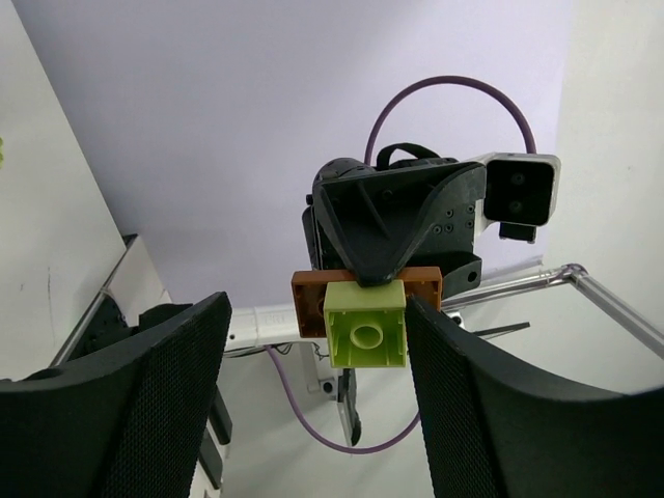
### How far is it from the yellow-green lego at [363, 327] over to point [507, 126]?
(A) 56.1 inches
(B) 15.6 inches
(C) 29.5 inches
(D) 8.2 inches
(C)

### I want to know how far point [419, 367] is from point [348, 148].
(A) 56.5 inches
(B) 26.7 inches
(C) 119.6 inches
(B)

### From point [221, 296], how far is point [634, 260]?
(A) 72.8 inches
(B) 48.6 inches
(C) 109.1 inches
(B)

### what depth is the yellow-green lego at [363, 327] at
(A) 6.5 inches
(B) 2.8 inches
(C) 4.3 inches
(A)

### Is it the case that point [380, 344] is closer to the camera than point [133, 90]?
(A) No
(B) Yes
(B)

### Find the depth of point [348, 148].
(A) 10.4 inches
(B) 17.6 inches
(C) 29.9 inches
(C)

### From the camera's point of view, is point [221, 296] or point [634, 260] farther away?
(A) point [634, 260]
(B) point [221, 296]
(A)

### how far point [380, 344] from point [133, 90]
(A) 16.6 inches
(B) 41.3 inches
(C) 26.2 inches
(D) 65.1 inches
(C)

